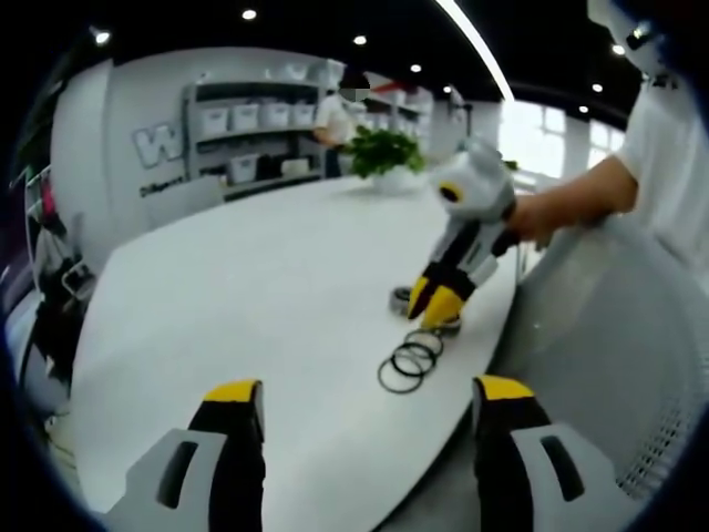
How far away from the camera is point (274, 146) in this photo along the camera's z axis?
2.479 metres

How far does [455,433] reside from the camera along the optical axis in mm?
164

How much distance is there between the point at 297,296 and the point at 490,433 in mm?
304

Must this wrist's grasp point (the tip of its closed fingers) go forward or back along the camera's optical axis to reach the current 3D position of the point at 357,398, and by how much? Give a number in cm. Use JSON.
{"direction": "forward", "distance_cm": 7.6}

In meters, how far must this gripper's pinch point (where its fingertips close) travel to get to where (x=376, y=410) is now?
0.089

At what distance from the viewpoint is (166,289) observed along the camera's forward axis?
0.338m

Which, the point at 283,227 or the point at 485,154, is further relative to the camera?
the point at 283,227

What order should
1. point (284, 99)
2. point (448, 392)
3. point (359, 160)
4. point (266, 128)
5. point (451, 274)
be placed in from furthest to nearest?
point (284, 99) > point (266, 128) > point (359, 160) > point (451, 274) > point (448, 392)

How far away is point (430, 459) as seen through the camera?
0.136 m

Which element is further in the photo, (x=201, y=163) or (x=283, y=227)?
(x=201, y=163)

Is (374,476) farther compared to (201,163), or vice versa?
(201,163)

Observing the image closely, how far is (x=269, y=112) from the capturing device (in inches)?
68.28

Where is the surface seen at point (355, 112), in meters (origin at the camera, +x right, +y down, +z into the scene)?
(-0.062, -1.295, 1.581)

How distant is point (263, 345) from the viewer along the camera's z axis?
0.803ft

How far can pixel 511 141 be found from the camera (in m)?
3.510

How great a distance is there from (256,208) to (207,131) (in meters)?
1.492

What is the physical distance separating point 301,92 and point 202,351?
113.83 inches

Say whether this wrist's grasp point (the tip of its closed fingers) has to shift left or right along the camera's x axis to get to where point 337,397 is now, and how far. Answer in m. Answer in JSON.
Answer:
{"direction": "left", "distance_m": 0.027}

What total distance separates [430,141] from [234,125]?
13.781ft

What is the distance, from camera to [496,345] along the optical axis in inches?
9.39

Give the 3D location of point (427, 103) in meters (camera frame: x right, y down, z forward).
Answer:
(1.248, -3.293, 3.587)

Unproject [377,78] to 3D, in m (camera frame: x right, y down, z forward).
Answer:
(0.249, -3.368, 3.033)

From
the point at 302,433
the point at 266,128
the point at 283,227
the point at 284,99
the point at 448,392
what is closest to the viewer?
the point at 302,433

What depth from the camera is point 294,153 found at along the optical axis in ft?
8.850

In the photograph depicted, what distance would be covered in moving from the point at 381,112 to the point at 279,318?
3.825 metres

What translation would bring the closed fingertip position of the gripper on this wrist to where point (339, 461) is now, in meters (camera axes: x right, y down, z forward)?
(-0.021, 0.086, 0.022)

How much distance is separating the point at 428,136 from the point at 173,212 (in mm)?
4525
